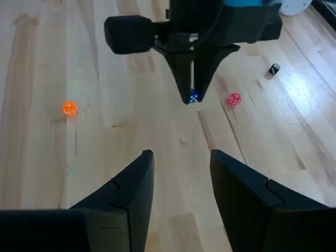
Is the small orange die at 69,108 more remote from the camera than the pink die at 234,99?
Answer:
Nope.
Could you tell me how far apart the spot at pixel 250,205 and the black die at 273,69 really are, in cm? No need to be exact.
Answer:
About 39 cm apart.
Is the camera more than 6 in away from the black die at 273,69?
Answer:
Yep.
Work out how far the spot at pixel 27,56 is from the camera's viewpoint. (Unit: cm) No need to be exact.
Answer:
I'd estimate 33 cm.
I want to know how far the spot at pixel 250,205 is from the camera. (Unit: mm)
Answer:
I'd estimate 68 mm.
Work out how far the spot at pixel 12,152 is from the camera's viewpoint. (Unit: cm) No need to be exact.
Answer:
It's about 26 cm away.
